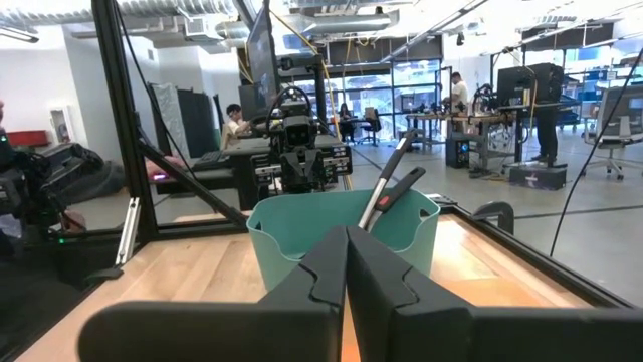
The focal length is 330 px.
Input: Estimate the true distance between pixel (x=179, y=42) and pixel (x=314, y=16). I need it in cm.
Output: 211.3cm
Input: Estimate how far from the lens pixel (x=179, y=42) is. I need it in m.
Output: 4.971m
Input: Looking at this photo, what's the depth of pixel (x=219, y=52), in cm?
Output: 517.9cm
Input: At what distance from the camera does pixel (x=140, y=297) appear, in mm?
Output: 516mm
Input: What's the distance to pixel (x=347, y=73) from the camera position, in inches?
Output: 212.4in
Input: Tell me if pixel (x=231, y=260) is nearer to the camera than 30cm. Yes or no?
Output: no
